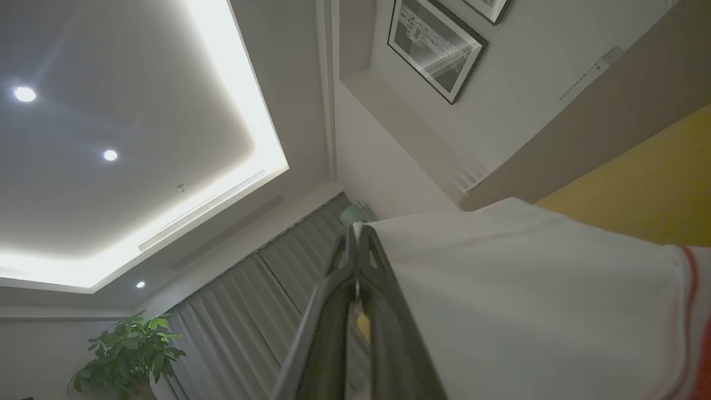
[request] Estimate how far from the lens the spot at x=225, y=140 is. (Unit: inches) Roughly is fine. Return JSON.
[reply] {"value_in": 80}
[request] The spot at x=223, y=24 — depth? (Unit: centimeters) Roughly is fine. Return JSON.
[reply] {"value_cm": 139}
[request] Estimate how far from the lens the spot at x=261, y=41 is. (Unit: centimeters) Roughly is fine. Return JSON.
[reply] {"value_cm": 161}
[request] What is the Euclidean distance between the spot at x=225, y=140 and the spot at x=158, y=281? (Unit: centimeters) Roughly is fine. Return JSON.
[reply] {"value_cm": 205}
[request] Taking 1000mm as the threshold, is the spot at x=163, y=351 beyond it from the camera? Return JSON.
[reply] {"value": true}
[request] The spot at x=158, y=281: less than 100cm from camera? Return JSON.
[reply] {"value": false}
